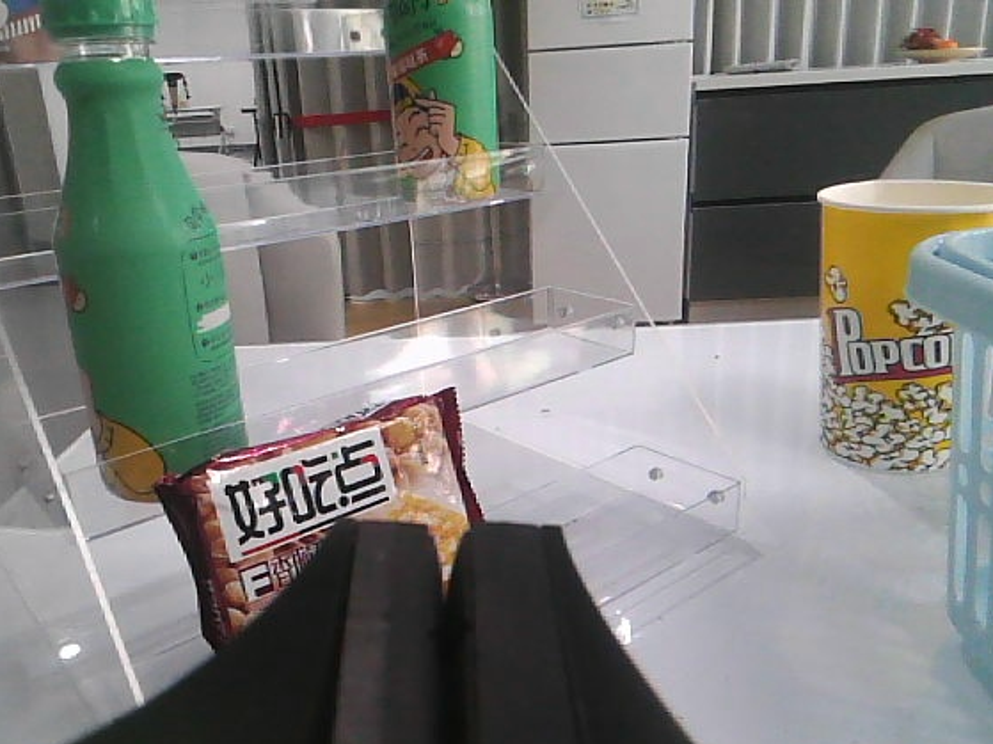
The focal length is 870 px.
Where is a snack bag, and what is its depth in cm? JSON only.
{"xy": [253, 514], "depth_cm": 34.8}
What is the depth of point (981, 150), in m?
1.537
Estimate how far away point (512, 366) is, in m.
0.484
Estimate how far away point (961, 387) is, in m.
0.367
